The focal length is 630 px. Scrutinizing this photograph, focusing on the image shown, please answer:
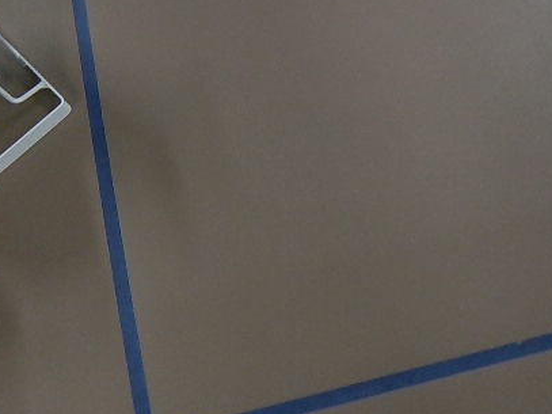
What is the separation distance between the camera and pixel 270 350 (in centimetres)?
39.7

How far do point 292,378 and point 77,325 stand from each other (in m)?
0.142

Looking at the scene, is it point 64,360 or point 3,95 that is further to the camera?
point 3,95

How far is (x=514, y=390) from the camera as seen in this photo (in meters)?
0.377

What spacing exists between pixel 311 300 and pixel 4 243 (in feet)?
0.687

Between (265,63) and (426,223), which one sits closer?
(426,223)

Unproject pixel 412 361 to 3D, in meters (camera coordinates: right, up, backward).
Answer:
(0.085, -0.095, -0.387)

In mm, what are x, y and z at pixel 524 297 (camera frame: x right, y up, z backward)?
(157, -57, -392)

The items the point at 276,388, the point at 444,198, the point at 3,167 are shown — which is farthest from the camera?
the point at 3,167

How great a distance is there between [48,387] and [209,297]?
0.370ft

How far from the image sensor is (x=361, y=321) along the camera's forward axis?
1.305ft

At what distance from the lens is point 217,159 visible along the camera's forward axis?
439mm

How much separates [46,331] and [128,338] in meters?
0.053

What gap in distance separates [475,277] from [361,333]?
0.267 ft

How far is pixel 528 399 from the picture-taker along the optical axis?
37.4 centimetres

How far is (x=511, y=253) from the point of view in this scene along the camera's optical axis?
1.317ft

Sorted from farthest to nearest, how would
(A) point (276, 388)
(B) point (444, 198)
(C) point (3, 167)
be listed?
(C) point (3, 167)
(B) point (444, 198)
(A) point (276, 388)

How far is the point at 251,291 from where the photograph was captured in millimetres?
410

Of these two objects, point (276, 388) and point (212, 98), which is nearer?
point (276, 388)

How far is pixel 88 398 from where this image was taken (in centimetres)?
39.8

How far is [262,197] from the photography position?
0.428 metres

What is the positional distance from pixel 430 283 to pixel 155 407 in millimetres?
188

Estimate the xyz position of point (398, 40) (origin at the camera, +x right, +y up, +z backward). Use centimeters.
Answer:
(8.9, 12.2, -45.5)
